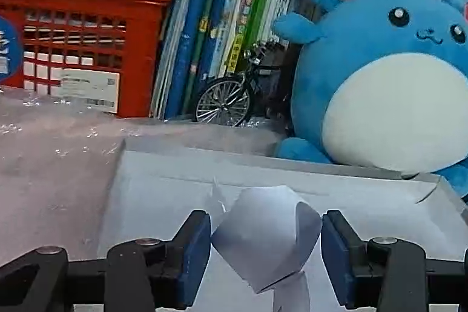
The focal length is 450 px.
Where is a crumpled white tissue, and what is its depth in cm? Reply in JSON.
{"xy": [269, 252], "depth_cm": 13.5}
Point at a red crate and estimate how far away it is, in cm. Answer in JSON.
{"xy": [54, 40], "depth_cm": 39.8}
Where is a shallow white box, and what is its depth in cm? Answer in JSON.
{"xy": [175, 176], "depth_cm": 36.9}
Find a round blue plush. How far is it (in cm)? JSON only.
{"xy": [393, 88], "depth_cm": 37.2}
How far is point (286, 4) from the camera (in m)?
0.465
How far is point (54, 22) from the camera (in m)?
0.387
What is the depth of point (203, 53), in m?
0.449
